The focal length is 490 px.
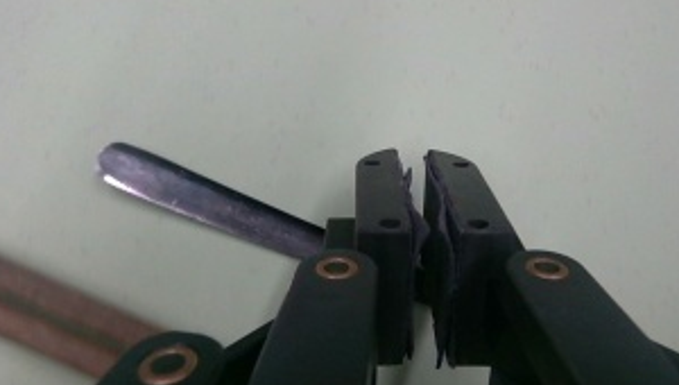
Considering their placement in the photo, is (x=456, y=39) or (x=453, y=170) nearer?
(x=453, y=170)

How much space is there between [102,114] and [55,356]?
0.06 meters

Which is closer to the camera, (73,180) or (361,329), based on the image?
(361,329)

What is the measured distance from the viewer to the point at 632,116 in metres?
0.12

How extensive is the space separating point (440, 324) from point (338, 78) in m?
0.07

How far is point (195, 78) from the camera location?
126 millimetres

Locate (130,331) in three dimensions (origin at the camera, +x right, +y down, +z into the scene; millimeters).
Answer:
(-42, 28, 102)

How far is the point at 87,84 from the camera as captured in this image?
126 mm

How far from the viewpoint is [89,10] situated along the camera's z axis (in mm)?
134

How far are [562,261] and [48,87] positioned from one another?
4.82 inches

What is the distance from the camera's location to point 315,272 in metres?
0.07

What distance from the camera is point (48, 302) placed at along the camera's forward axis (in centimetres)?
10.4

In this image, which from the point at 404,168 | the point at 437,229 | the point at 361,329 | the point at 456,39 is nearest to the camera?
the point at 361,329

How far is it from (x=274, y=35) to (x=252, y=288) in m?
0.07

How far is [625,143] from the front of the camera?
12.0 cm

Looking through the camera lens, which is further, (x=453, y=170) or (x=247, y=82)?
(x=247, y=82)

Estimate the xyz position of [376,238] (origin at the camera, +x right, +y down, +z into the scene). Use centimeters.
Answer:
(0.6, 0.8, 8.1)

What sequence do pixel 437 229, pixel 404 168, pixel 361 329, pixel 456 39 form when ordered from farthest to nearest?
pixel 456 39
pixel 404 168
pixel 437 229
pixel 361 329

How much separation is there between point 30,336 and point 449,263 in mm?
85

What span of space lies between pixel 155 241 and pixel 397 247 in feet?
0.19

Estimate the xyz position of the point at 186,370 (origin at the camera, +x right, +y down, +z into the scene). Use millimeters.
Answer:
(-19, 22, 61)

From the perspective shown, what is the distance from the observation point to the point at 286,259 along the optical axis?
0.11 m

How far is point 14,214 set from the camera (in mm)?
114
